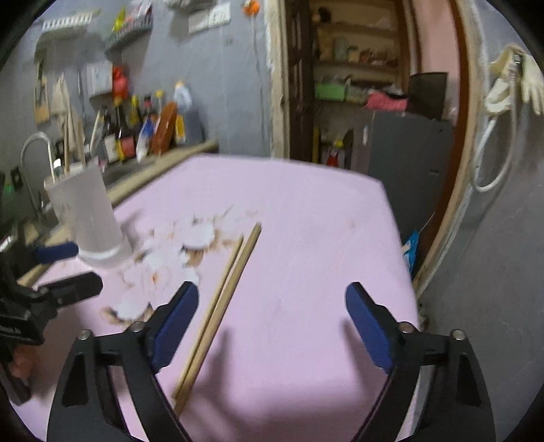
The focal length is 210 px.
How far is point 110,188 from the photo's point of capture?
0.433m

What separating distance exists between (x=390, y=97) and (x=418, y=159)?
0.782 m

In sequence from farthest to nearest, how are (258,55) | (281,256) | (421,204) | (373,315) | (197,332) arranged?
(421,204)
(258,55)
(281,256)
(197,332)
(373,315)

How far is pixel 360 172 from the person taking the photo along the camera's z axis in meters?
1.093

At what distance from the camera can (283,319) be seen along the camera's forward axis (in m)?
0.158

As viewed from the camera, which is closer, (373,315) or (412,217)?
(373,315)

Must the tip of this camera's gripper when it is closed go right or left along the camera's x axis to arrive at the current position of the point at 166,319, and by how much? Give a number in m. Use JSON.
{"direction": "left", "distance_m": 0.044}

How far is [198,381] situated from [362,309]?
0.121 metres

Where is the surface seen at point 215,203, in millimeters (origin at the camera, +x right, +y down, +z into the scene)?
(-84, -37, 313)

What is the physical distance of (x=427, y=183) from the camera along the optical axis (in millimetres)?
858

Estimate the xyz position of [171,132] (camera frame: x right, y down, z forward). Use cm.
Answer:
(-34.4, -33.0, 62.2)

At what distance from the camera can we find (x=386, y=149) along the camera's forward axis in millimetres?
844

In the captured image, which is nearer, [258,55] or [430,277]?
[258,55]

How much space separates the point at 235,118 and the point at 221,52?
261 mm

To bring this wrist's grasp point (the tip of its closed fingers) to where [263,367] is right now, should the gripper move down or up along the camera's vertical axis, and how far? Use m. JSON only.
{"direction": "down", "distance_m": 0.063}

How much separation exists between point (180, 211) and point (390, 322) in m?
0.305

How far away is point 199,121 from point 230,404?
766mm

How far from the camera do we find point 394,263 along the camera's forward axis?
194 mm

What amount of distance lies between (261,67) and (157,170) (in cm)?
44.9

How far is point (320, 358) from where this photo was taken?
12.6 centimetres

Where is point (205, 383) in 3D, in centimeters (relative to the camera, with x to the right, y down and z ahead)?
(-4.6, 11.0, 11.2)

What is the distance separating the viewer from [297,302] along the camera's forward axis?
0.170 metres

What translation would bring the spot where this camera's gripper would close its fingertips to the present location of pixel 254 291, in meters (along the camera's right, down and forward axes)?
(-0.015, 0.022, 0.054)

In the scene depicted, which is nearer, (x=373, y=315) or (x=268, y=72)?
(x=373, y=315)

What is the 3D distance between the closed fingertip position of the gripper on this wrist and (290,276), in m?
0.069

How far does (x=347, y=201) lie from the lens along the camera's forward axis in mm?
304

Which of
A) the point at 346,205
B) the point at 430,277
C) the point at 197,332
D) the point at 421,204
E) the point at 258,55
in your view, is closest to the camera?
the point at 197,332
